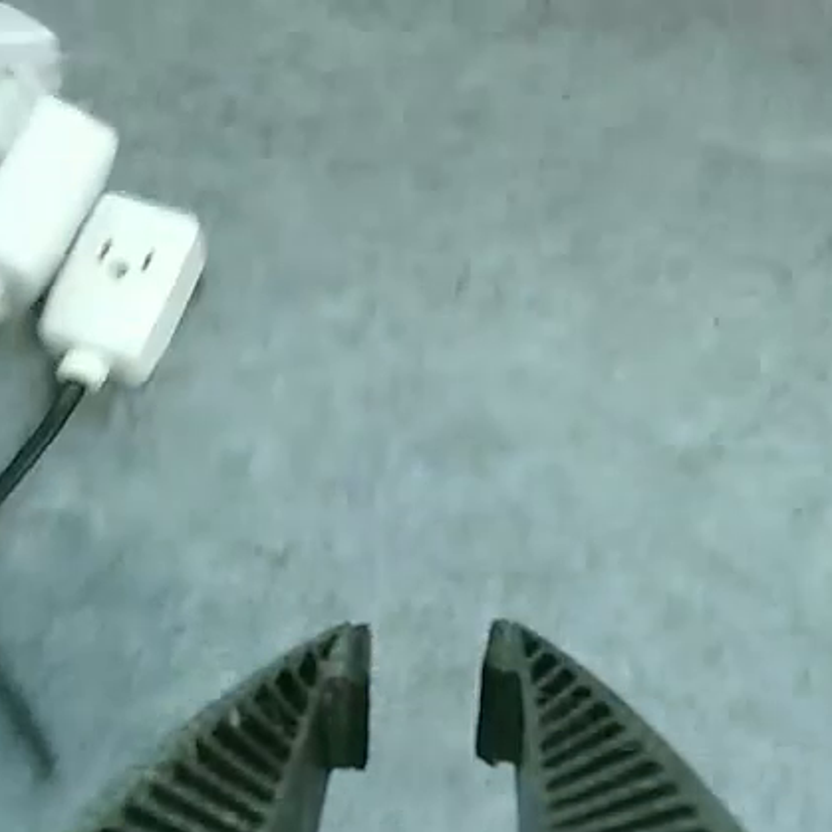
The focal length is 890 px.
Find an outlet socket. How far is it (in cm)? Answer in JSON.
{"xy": [128, 284], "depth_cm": 22.9}
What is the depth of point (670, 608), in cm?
24.0
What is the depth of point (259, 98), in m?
0.28
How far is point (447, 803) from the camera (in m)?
0.21
